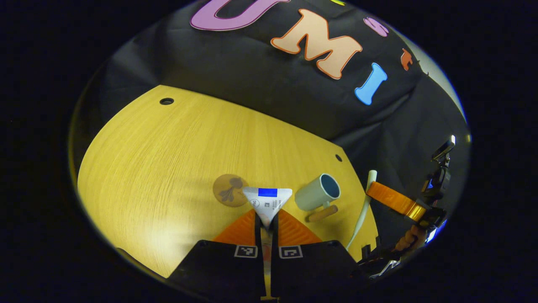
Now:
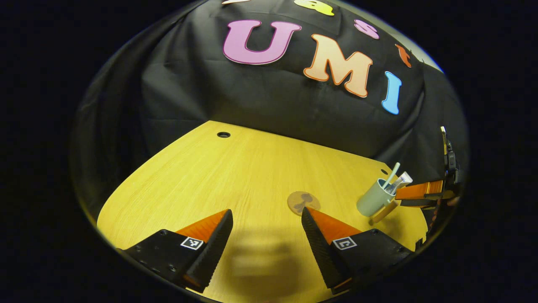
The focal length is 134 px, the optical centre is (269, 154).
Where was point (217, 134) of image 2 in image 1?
[160, 101]
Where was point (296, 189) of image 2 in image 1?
[226, 171]
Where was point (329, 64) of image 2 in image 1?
[306, 39]
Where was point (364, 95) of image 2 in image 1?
[337, 77]
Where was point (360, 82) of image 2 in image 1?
[337, 63]
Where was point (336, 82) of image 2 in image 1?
[307, 57]
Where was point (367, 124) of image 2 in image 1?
[332, 107]
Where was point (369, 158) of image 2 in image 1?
[325, 139]
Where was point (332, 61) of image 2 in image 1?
[311, 37]
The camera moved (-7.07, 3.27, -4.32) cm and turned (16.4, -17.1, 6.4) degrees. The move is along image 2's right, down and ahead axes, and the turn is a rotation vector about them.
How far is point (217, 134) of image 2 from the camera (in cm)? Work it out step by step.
In image 1: (160, 101)
Lens distortion: too large to triangulate
Depth ≈ 49.5 cm
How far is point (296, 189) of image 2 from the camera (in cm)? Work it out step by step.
In image 1: (226, 171)
Lens distortion: too large to triangulate
Depth ≈ 33.4 cm
